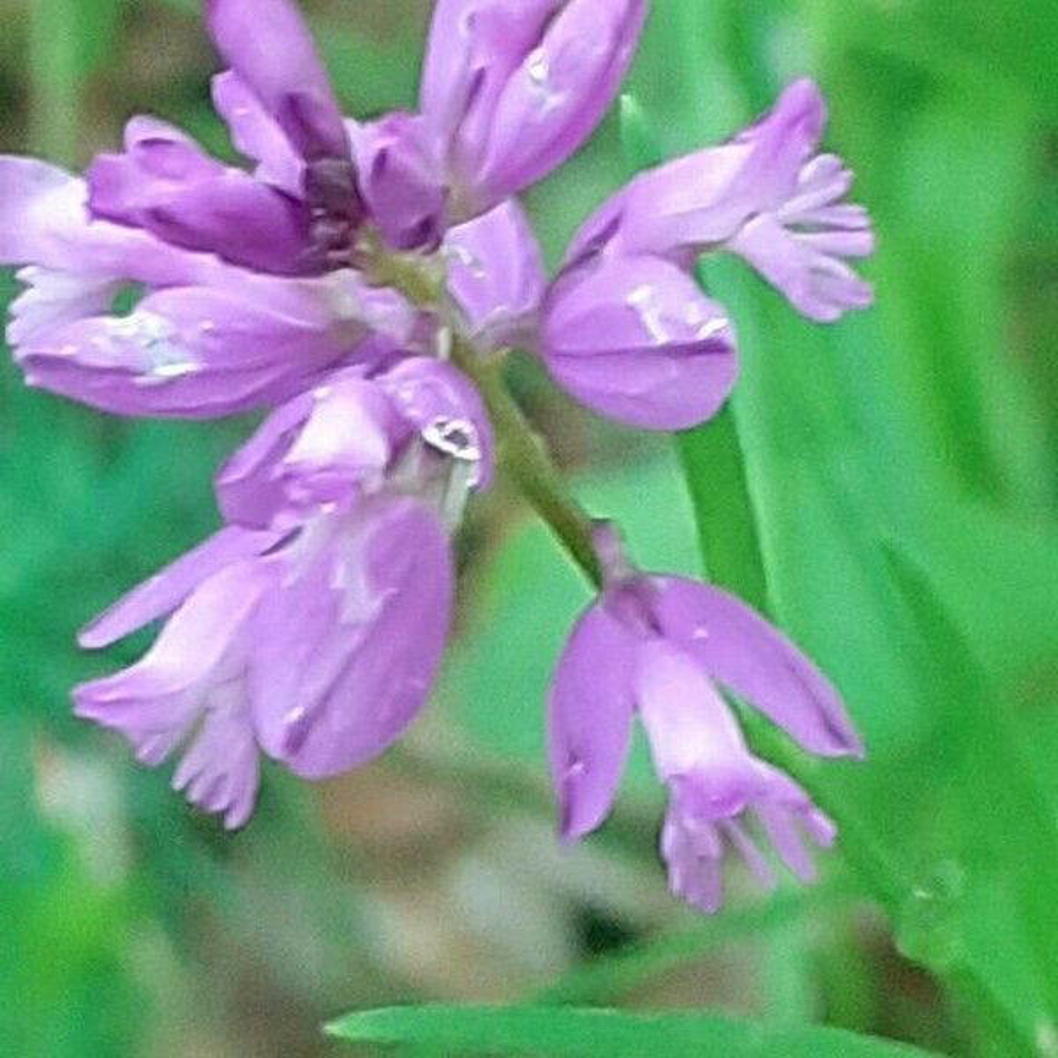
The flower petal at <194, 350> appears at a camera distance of 68mm.
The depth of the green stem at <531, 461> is 69mm.
